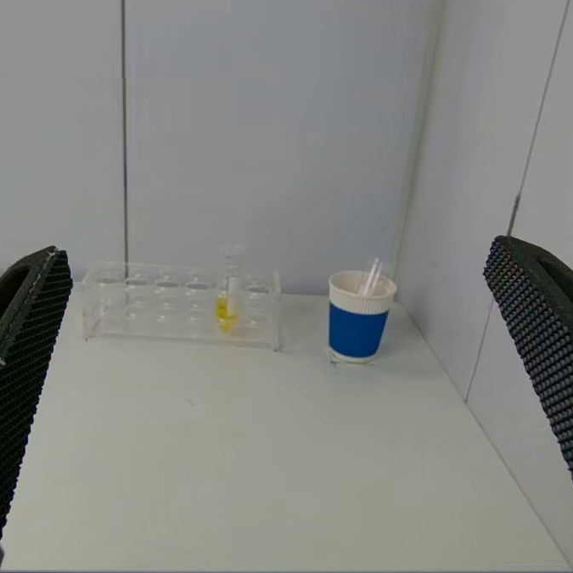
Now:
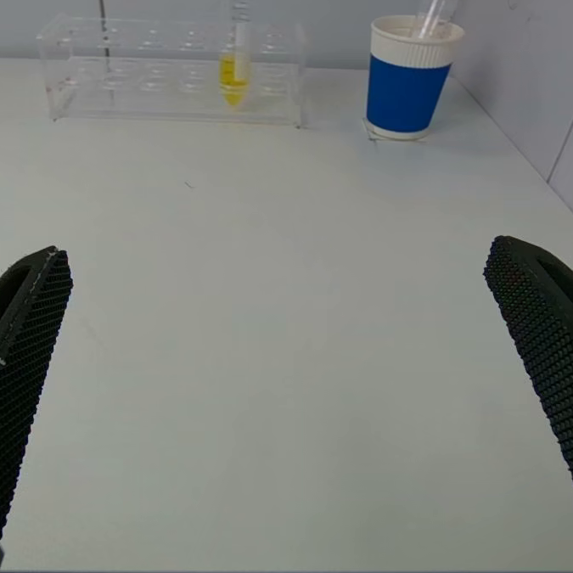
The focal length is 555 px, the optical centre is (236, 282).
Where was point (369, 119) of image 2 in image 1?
[331, 345]
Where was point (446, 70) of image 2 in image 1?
[385, 314]
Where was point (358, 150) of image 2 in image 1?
[321, 372]
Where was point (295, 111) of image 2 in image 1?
[274, 338]
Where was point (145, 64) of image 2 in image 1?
[157, 291]
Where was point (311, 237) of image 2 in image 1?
[282, 448]
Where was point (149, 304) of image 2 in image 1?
[160, 503]
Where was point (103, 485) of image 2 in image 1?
out of view
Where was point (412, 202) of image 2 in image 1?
[360, 418]
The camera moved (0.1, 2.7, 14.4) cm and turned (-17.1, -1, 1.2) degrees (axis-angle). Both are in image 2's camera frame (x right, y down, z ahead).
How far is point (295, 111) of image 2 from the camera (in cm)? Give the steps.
Same point in image 1: (274, 338)
Lens distortion: small
Without the rotation = (274, 338) rotated by (17.1, 1, -1.2) degrees = (284, 170)
Disparity in y = 170 - 111 = 59 px
Pixels from centre = 170 - 282 = -112 px
Depth = (focal length * move down - pixels from centre * move ahead) / disparity = (555 * 2.7 - (-112) * 14.4) / 59 = (1498.5 - (-1612.8)) / 59 = 3111.3 / 59 = 52.7 cm
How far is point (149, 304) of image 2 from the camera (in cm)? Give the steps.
Same point in image 1: (160, 503)
Lens distortion: small
Without the rotation = (160, 503) rotated by (17.1, 1, -1.2) degrees = (177, 328)
Disparity in x = 177 - 149 = 28 px
Pixels from centre = 177 - 236 = -59 px
Depth = (focal length * move right - pixels from centre * move ahead) / disparity = (555 * 0.1 - (-59) * 14.4) / 28 = (55.5 - (-849.6)) / 28 = 905.1 / 28 = 32.3 cm
